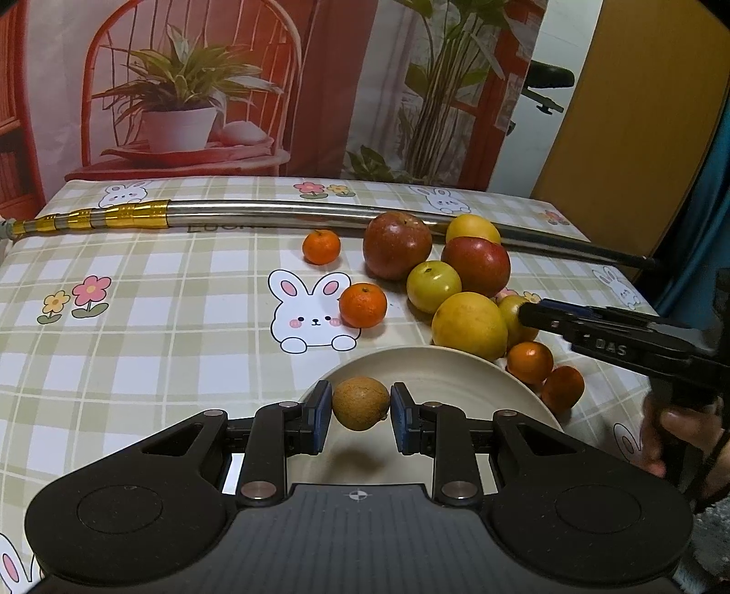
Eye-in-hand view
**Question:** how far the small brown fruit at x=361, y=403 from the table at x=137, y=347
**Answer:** around 18.1 centimetres

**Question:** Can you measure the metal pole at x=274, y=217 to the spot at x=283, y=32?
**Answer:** around 39.0 centimetres

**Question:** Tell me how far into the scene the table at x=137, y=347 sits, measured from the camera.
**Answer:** around 21.4 centimetres

